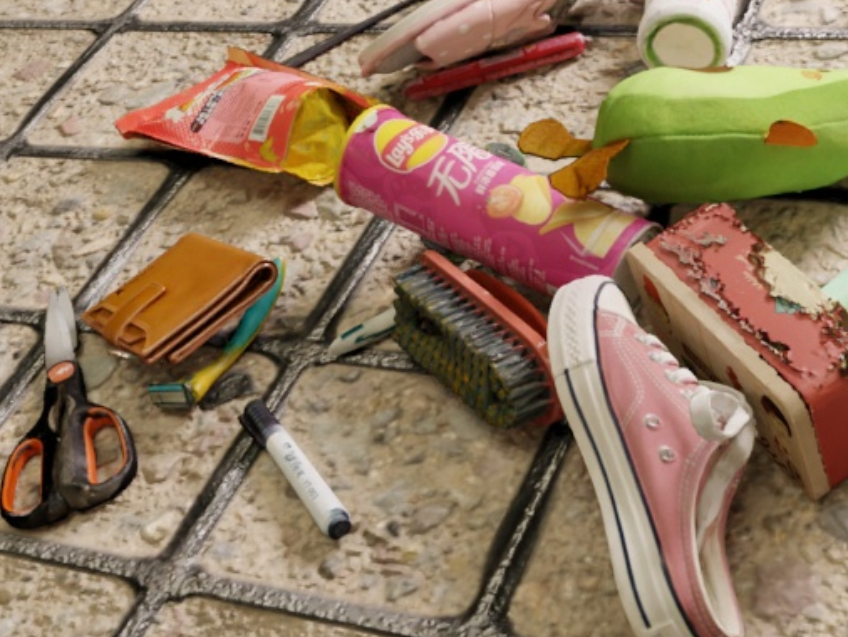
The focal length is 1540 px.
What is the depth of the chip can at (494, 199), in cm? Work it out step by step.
Edges: (341, 151), (621, 277)
Actual size parallel to the image plane ≈ 19.4 cm
Size in pixels = √((621 − 341)² + (277 − 151)²) = 307 px
Distance from the camera = focal length × actual size ÷ size in pixels = 1540 × 19.4 ÷ 307 = 97.3 cm
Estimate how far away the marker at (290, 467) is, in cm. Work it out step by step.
Edges: (247, 403), (345, 535)
Actual size parallel to the image plane ≈ 9.8 cm
Size in pixels = √((345 − 247)² + (535 − 403)²) = 164 px
Distance from the camera = focal length × actual size ÷ size in pixels = 1540 × 9.8 ÷ 164 = 92.0 cm
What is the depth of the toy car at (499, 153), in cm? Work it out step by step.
Edges: (510, 144), (442, 253)
Actual size parallel to the image plane ≈ 8.8 cm
Size in pixels = √((510 − 442)² + (253 − 144)²) = 128 px
Distance from the camera = focal length × actual size ÷ size in pixels = 1540 × 8.8 ÷ 128 = 105.9 cm
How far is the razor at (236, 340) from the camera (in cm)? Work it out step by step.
Edges: (285, 272), (155, 405)
Actual size parallel to the image plane ≈ 12.3 cm
Size in pixels = √((285 − 155)² + (405 − 272)²) = 186 px
Distance from the camera = focal length × actual size ÷ size in pixels = 1540 × 12.3 ÷ 186 = 101.8 cm
